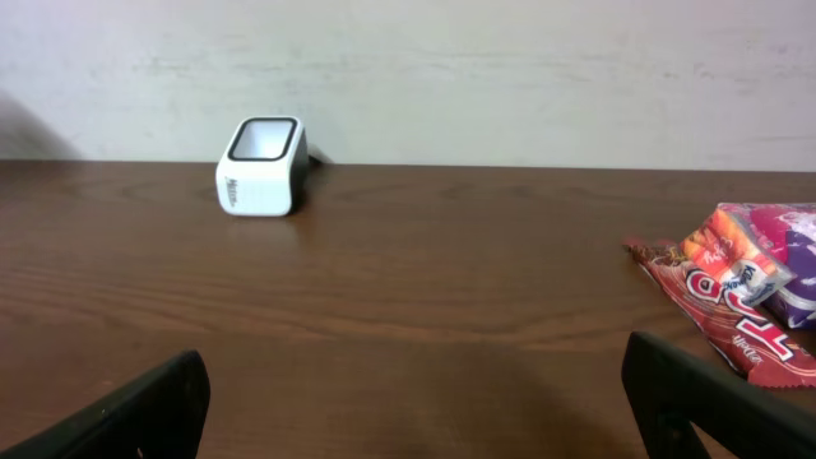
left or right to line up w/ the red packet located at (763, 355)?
From what I can see, right.

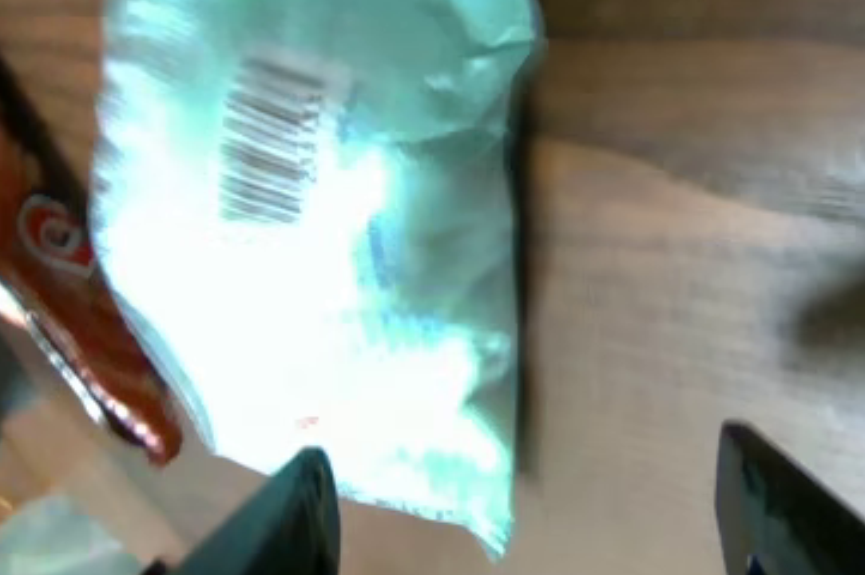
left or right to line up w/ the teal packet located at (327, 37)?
From what I can see, left.

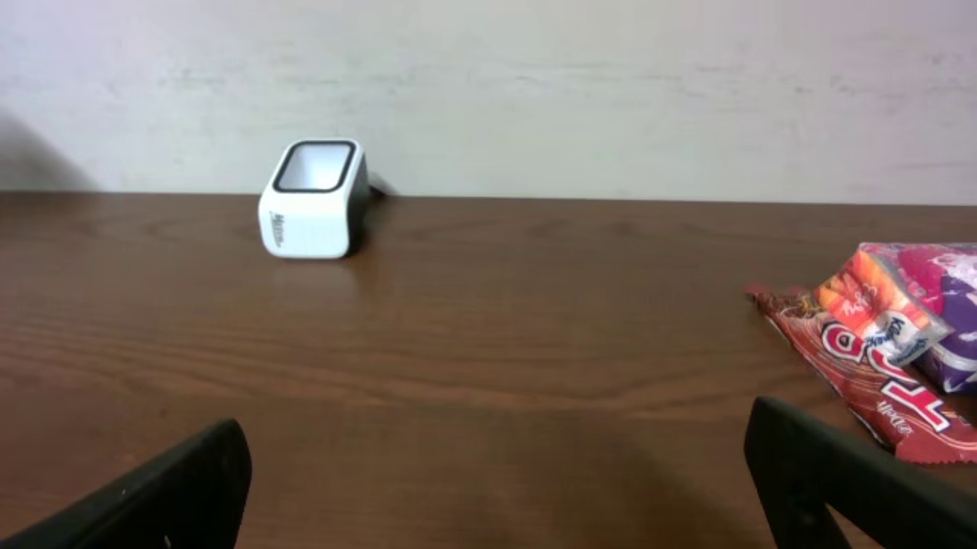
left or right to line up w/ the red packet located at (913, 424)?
From what I can see, right.

